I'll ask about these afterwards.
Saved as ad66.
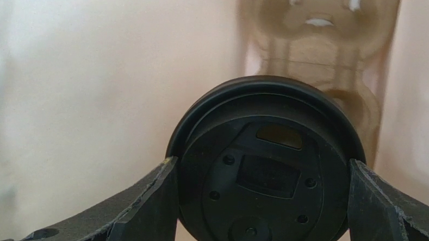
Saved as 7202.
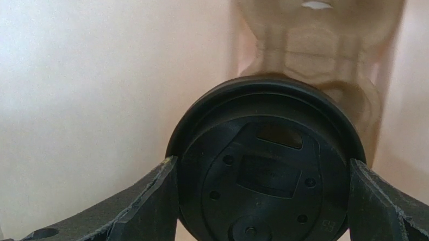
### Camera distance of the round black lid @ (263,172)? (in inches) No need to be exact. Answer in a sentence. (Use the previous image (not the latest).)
The distance between the lens and the round black lid @ (263,172) is 5 inches.

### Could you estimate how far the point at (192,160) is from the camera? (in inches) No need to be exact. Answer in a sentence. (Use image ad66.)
From the lens, the point at (192,160) is about 6 inches away.

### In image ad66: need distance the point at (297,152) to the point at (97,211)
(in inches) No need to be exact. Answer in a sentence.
Measured point to point, the point at (297,152) and the point at (97,211) are 3 inches apart.

